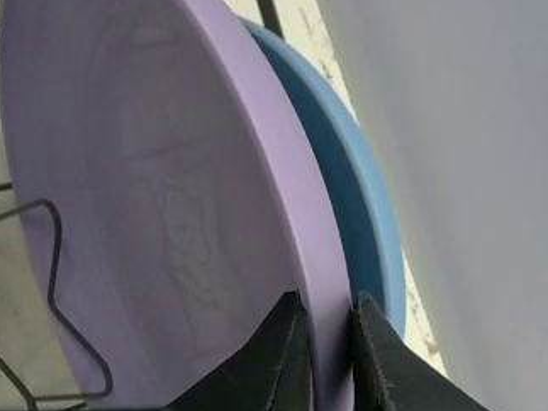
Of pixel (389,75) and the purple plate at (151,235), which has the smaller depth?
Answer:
purple plate at (151,235)
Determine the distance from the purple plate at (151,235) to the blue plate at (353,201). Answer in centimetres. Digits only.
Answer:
7.1
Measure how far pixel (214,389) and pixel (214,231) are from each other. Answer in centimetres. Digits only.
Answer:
10.8
